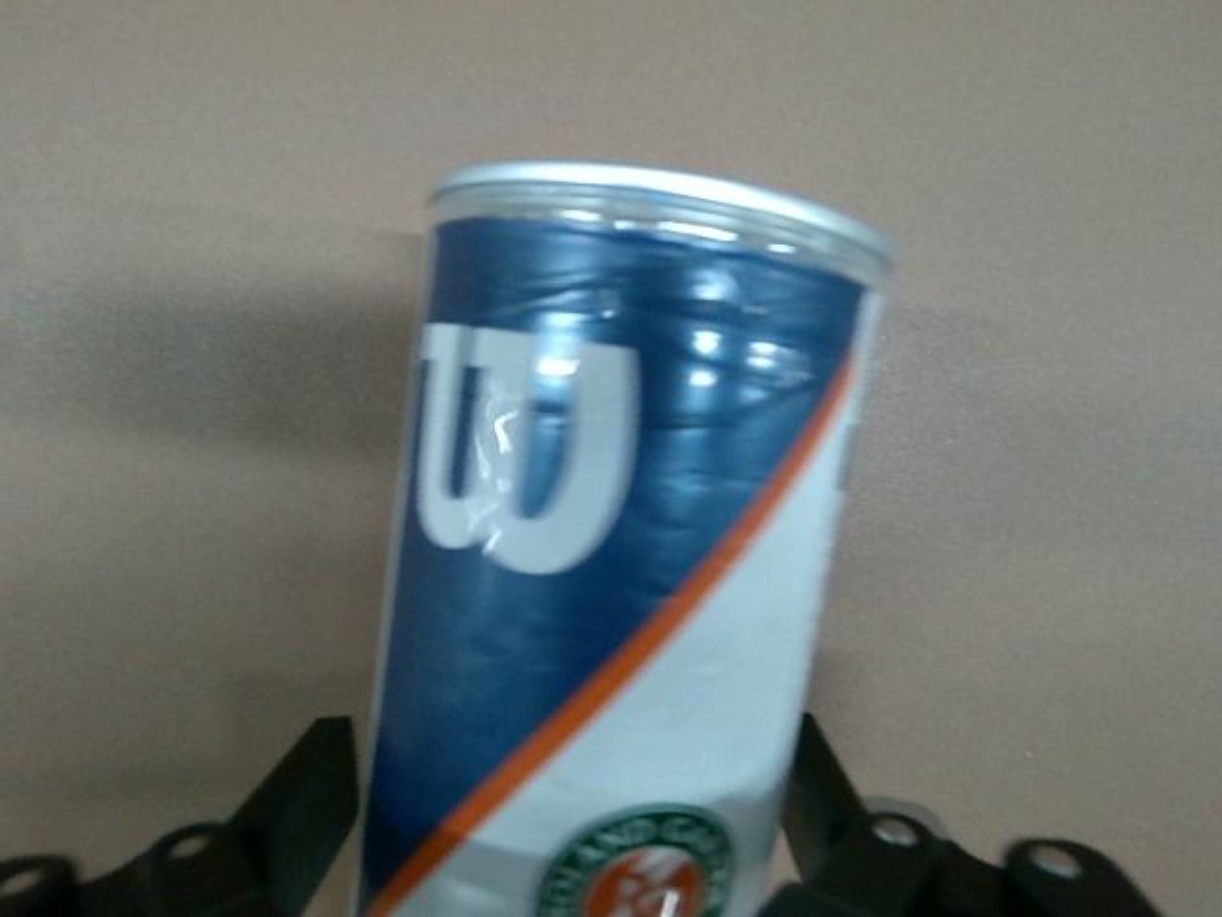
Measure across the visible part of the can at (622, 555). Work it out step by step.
Actual size ≈ 6.2 cm
Edges: (398, 531), (825, 577)
Size in pixels = √((825 - 398)² + (577 - 531)²) = 429 px
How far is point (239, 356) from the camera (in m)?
0.155
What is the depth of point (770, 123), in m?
0.154
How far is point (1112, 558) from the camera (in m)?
0.170
